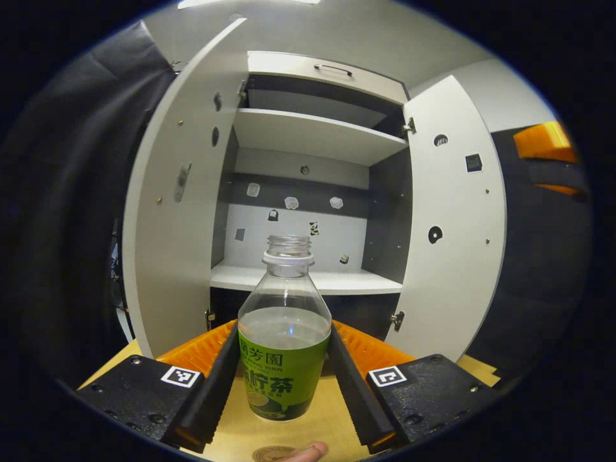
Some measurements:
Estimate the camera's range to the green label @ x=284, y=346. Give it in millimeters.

Depth: 95 millimeters.

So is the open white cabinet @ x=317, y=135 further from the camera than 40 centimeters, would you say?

yes

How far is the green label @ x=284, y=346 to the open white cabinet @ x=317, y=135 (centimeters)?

approx 55.4 centimeters

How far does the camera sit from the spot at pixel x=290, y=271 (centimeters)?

Close to 12.0 centimeters.

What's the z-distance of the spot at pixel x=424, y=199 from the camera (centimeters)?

42.1 centimeters from the camera.

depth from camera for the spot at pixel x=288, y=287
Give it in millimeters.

Roughly 118 millimeters from the viewpoint.

